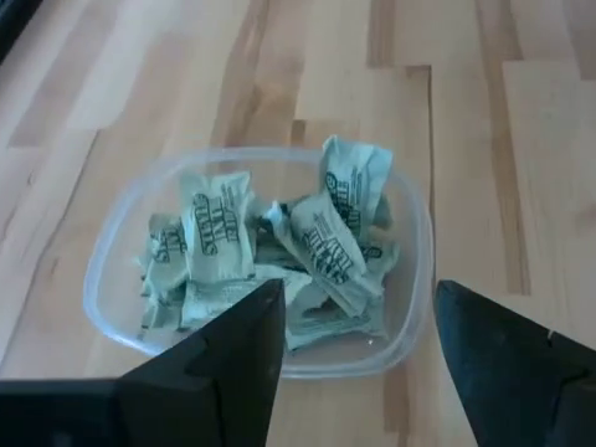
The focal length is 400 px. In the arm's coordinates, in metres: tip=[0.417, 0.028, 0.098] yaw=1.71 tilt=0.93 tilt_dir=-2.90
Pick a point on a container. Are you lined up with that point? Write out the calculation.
Container: pixel (355, 354)
Spot straight below the gripper: (375, 372)
Gap right in the image: about -0.008 m
Gap up in the image: about 0.008 m
Image right, in the arm's axes = (cos(yaw), sin(yaw)) = (cos(1.71), sin(1.71)) = (-0.139, 0.990)
Image up, in the arm's axes = (-sin(yaw), cos(yaw)) = (-0.990, -0.139)
Move = gap right * image right + gap up * image up = -0.008 * (-0.139, 0.990) + 0.008 * (-0.990, -0.139) = (-0.007, -0.009) m
Target = tip + move = (0.417, 0.028) + (-0.007, -0.009) = (0.410, 0.019) m
Distance to move = sqrt((-0.007)^2 + (-0.009)^2) = 0.011 m
Lined up (within 0.02 m)? 0.011 < 0.02, so yes
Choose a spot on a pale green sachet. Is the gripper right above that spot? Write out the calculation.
Pale green sachet: pixel (217, 196)
Spot straight below the gripper: (375, 372)
Gap right in the image: about -0.063 m
Gap up in the image: about 0.066 m
Image right, in the arm's axes = (cos(yaw), sin(yaw)) = (cos(1.71), sin(1.71)) = (-0.139, 0.990)
Image up, in the arm's axes = (-sin(yaw), cos(yaw)) = (-0.990, -0.139)
Move = gap right * image right + gap up * image up = -0.063 * (-0.139, 0.990) + 0.066 * (-0.990, -0.139) = (-0.057, -0.072) m
Target = tip + move = (0.417, 0.028) + (-0.057, -0.072) = (0.360, -0.044) m
Distance to move = sqrt((-0.057)^2 + (-0.072)^2) = 0.092 m
Lined up (within 0.02 m)? 0.092 >= 0.02, so no
